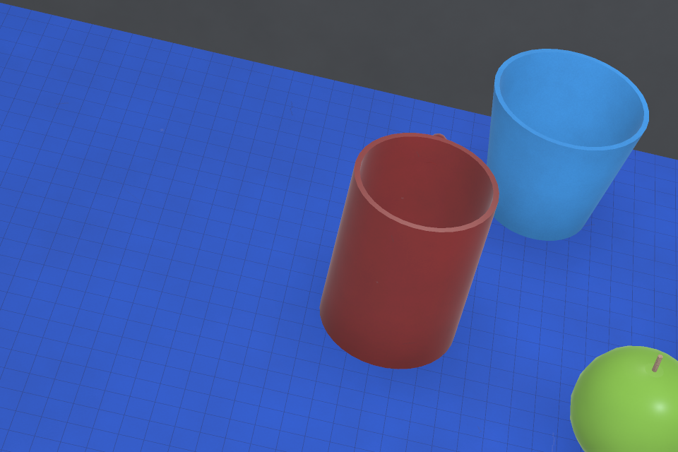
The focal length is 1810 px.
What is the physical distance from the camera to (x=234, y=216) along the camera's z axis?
1020mm

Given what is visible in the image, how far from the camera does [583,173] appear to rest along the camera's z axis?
3.302 feet

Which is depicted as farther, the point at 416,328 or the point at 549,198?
the point at 549,198

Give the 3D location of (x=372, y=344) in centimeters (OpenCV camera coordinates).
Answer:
(1.8, 6.2, 94.6)

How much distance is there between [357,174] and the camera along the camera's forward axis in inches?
35.85

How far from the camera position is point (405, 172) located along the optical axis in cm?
95.8

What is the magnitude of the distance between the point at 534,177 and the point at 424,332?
129 mm

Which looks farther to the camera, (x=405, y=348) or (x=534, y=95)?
(x=534, y=95)

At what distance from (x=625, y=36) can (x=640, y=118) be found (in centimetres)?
29.1

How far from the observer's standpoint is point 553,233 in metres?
1.049

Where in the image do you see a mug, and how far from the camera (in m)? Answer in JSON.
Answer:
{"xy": [402, 264], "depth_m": 0.906}

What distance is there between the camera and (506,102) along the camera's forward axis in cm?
105.3

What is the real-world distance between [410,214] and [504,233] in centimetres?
9.4

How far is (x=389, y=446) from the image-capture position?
36.05 inches

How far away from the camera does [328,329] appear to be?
3.163 feet

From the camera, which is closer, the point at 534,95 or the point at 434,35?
the point at 534,95

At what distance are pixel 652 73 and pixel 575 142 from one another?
0.268 meters

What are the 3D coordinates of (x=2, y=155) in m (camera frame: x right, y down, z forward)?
(-0.190, -0.040, 1.022)
